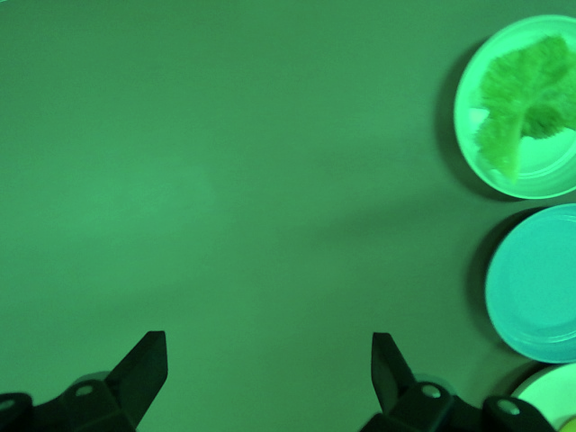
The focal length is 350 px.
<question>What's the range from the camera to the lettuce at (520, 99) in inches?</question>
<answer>About 15.5 inches.</answer>
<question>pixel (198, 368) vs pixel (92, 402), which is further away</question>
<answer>Pixel (198, 368).</answer>
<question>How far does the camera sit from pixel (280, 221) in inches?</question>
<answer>About 16.7 inches.</answer>
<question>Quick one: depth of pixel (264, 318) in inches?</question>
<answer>About 17.3 inches.</answer>
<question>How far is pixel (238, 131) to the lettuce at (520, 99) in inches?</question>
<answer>About 12.8 inches.</answer>
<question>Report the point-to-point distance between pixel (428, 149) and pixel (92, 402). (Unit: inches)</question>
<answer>About 16.2 inches.</answer>
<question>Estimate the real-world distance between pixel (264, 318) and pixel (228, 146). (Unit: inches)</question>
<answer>About 8.5 inches.</answer>
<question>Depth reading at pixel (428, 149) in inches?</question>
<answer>About 16.4 inches.</answer>
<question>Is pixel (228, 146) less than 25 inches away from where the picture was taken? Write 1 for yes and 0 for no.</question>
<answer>1</answer>
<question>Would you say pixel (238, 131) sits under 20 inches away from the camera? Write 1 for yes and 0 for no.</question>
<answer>1</answer>
